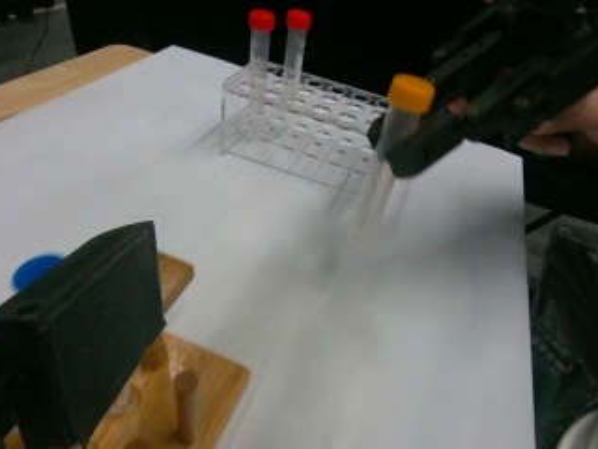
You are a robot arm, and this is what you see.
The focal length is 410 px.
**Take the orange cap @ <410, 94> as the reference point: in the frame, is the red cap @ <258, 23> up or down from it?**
Up

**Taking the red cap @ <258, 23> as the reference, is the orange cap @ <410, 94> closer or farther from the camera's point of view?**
Closer

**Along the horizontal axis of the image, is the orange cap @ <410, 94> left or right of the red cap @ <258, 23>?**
Right

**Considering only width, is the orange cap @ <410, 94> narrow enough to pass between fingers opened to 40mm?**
Yes

